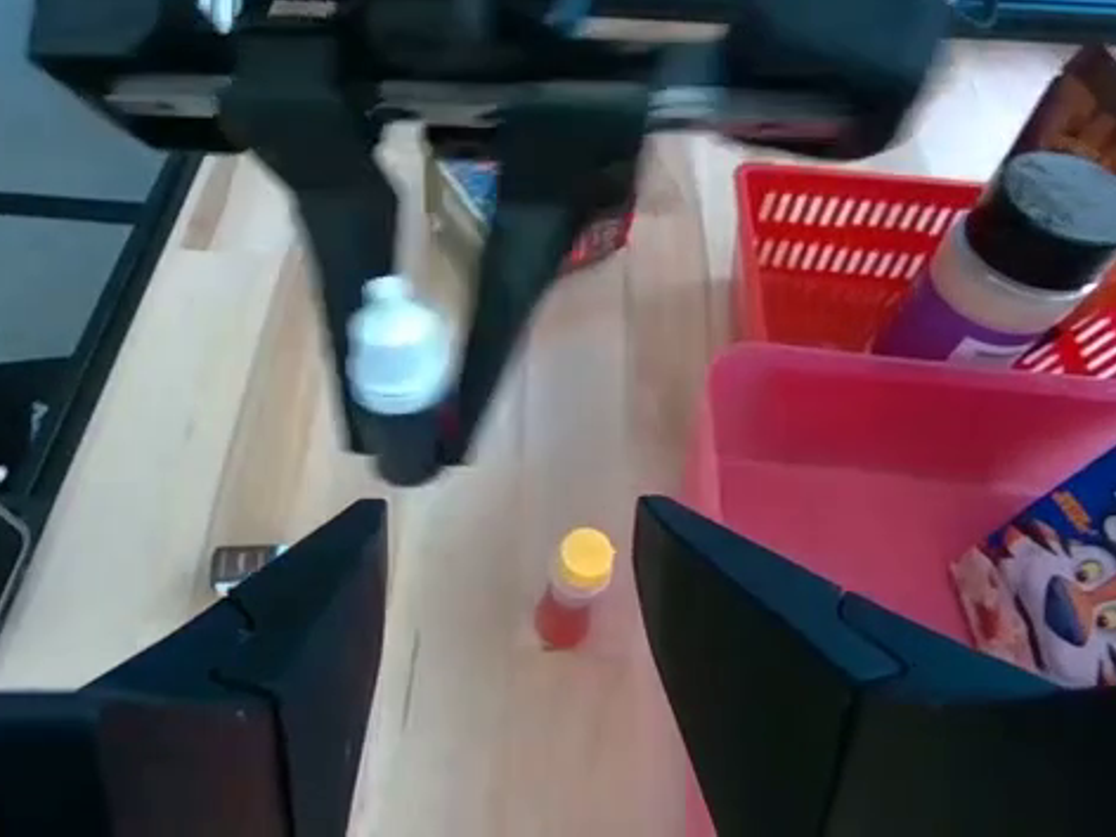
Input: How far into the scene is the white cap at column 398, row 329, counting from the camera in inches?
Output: 5.4 in
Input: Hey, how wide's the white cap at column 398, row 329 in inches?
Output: 0.7 in
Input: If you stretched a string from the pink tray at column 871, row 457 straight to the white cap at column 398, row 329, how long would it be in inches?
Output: 9.7 in
